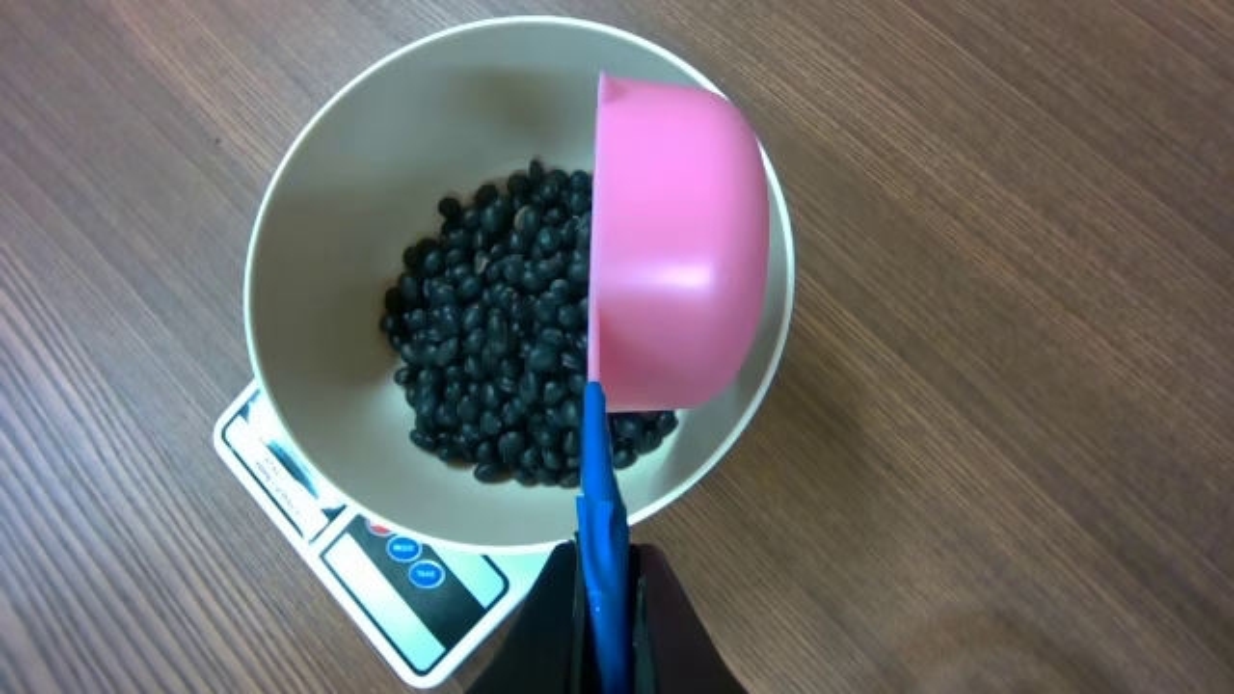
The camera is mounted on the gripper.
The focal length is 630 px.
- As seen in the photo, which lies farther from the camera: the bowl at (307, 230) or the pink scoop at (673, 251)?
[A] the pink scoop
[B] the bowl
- [B]
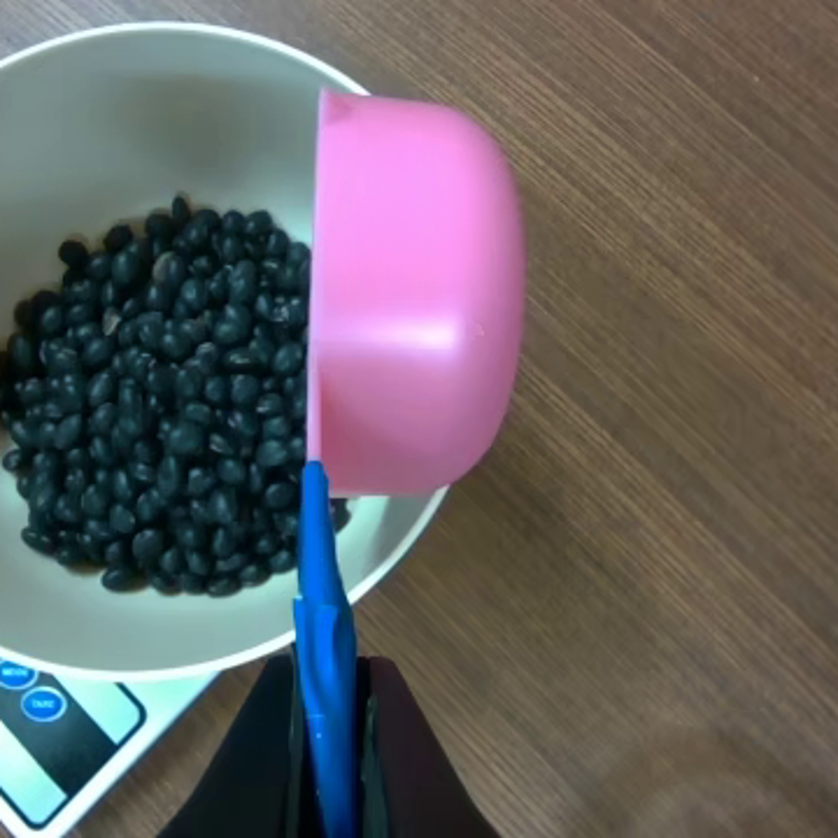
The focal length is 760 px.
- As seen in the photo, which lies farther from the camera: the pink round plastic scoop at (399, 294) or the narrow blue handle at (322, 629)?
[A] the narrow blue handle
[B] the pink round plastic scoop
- [B]
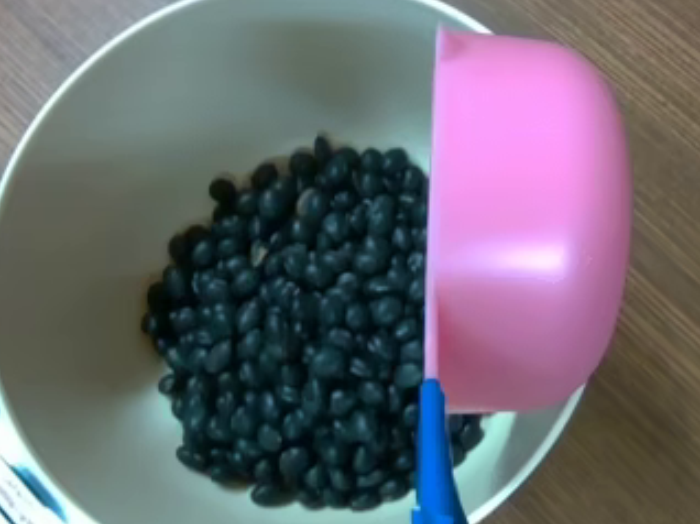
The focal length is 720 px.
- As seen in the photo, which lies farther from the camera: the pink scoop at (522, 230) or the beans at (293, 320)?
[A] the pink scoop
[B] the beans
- [B]
